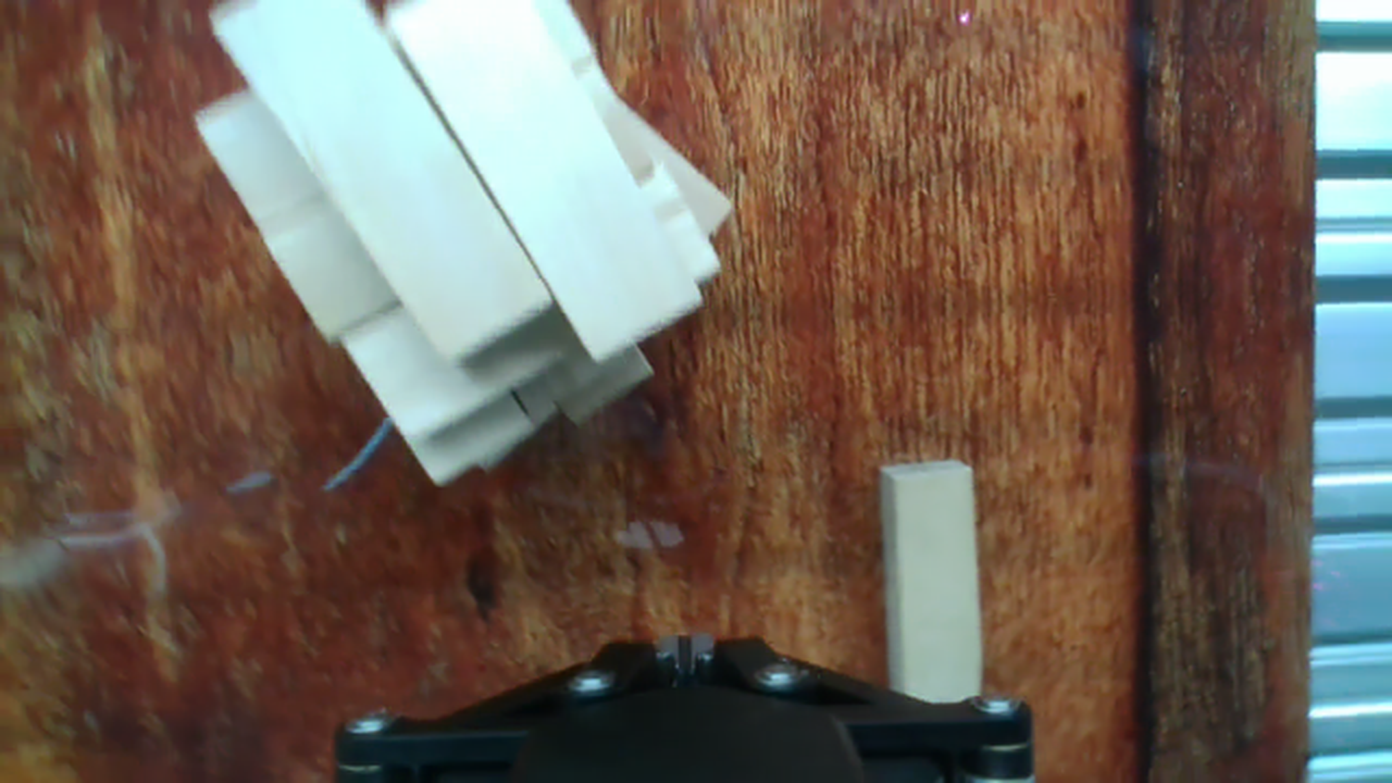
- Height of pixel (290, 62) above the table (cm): 10.2
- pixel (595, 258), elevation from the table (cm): 10.1
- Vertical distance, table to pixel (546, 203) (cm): 10.1
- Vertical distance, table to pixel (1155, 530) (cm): 0.0
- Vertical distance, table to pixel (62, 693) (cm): 0.0
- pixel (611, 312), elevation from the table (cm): 10.1
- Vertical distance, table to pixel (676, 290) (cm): 10.1
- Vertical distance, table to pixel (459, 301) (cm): 10.1
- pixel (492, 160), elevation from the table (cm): 10.2
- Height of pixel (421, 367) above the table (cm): 8.8
